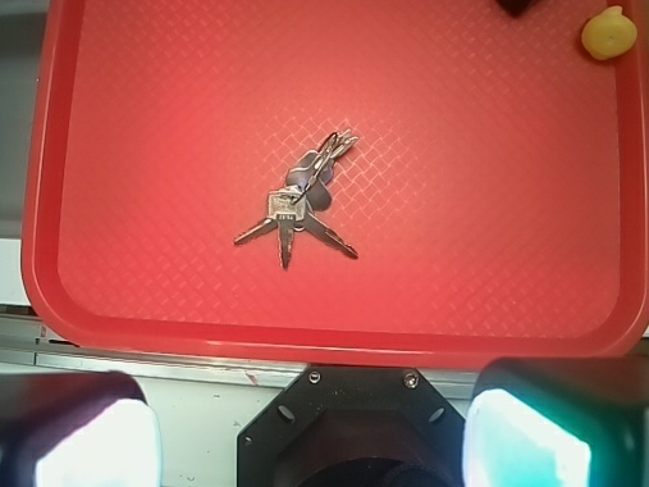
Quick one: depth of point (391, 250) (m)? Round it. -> 0.28 meters
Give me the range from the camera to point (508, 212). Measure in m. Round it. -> 0.28 meters
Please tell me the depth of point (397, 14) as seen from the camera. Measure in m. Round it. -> 0.29 meters
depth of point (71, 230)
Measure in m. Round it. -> 0.27 meters
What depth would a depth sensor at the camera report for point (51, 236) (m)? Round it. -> 0.27 meters
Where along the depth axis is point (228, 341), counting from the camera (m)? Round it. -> 0.26 meters
